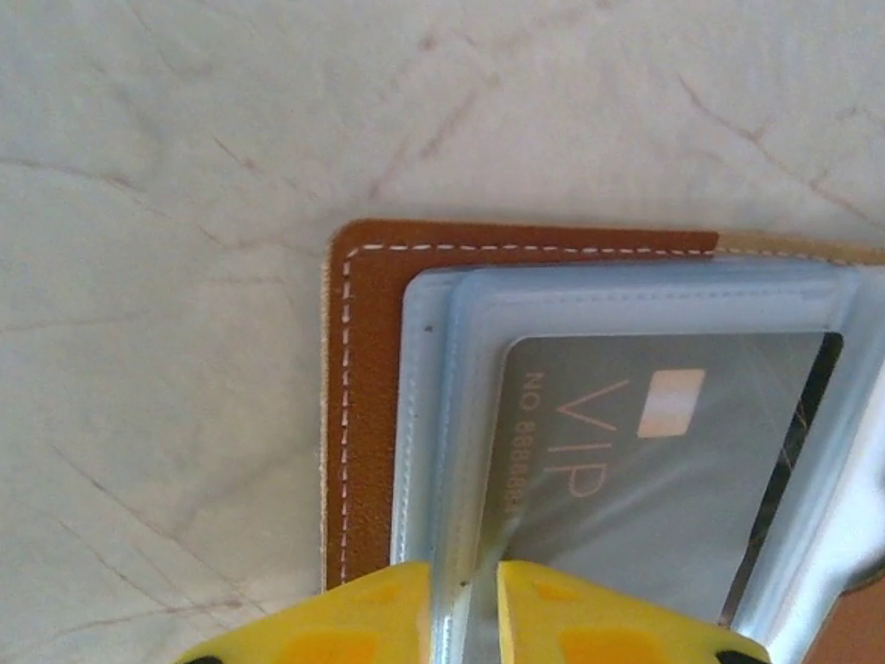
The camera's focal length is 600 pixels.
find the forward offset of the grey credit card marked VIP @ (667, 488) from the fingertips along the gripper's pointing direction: Roughly 0.6 centimeters
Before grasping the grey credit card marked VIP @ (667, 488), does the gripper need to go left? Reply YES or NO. NO
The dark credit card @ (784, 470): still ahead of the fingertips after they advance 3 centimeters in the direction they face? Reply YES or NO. NO
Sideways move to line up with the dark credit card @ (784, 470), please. Right: 5.3 centimeters
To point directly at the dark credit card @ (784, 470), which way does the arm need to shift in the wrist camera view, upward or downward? Up
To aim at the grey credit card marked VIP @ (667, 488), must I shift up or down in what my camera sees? Up
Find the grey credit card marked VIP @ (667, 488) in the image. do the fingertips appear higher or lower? Lower
